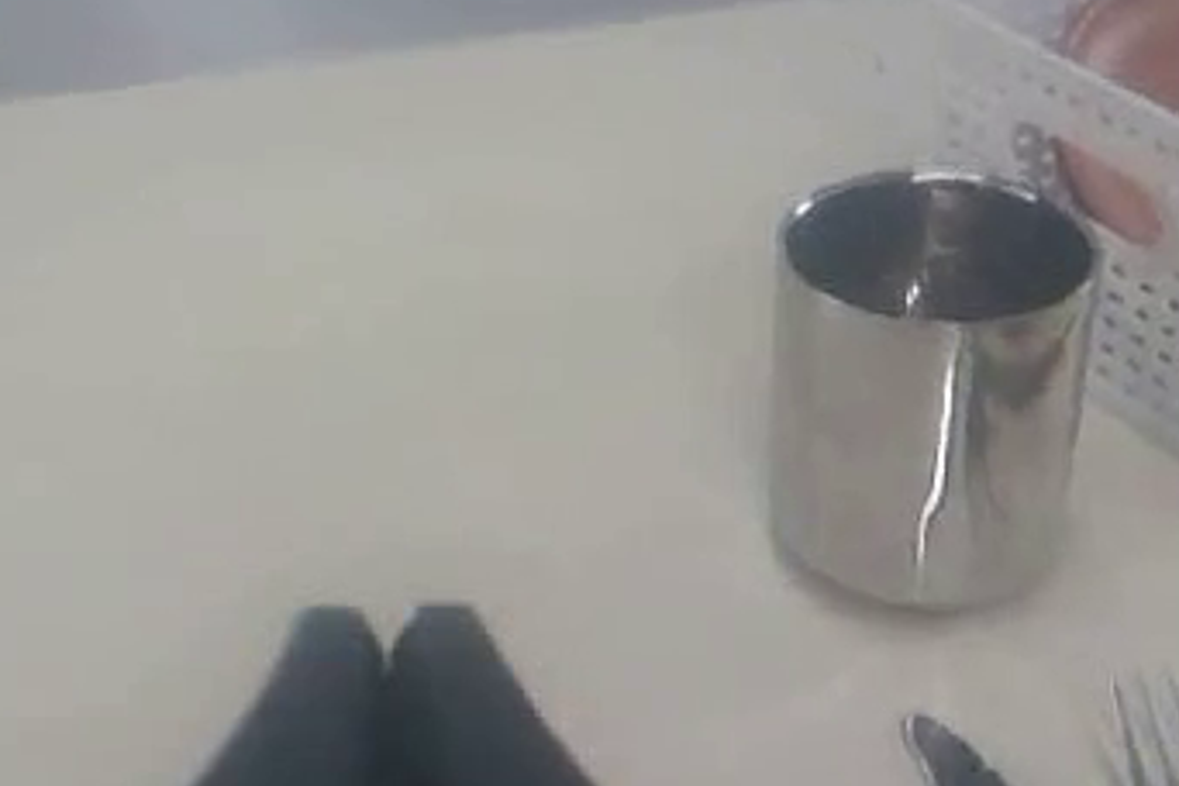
- the cup seen at <929, 391> physical width: 6 cm
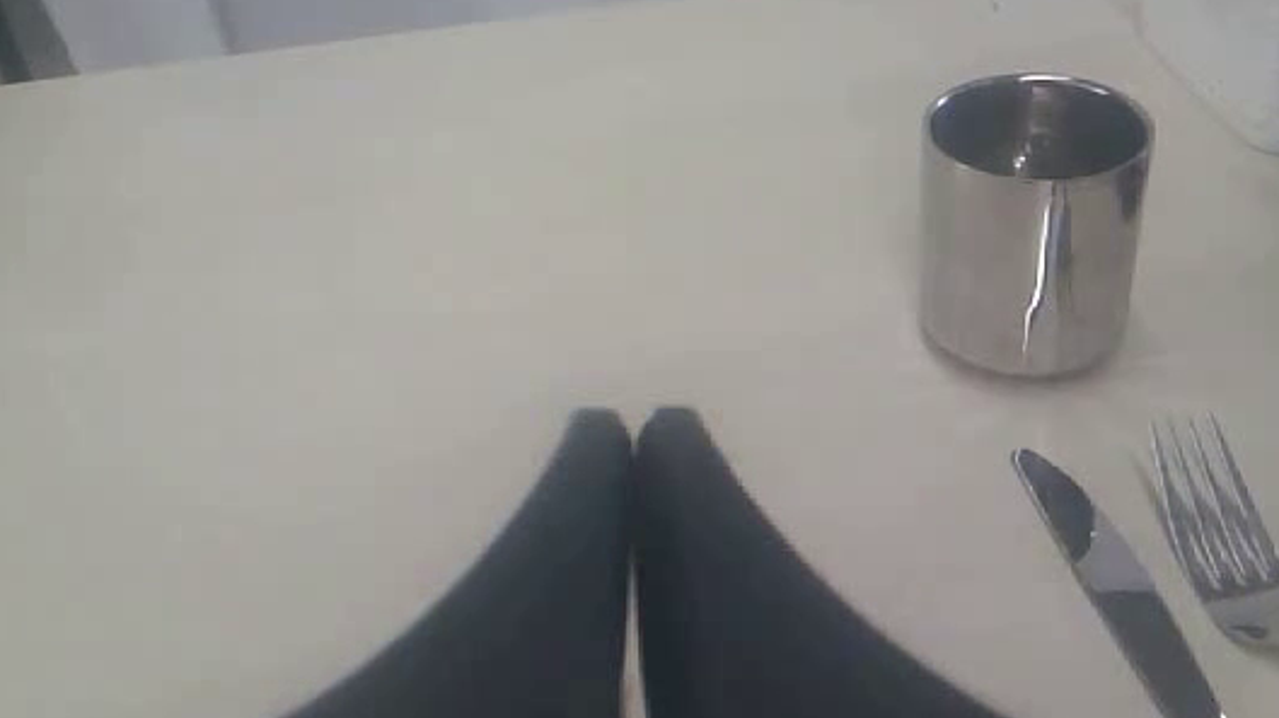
- the steel cup seen at <1036, 226> physical width: 6 cm
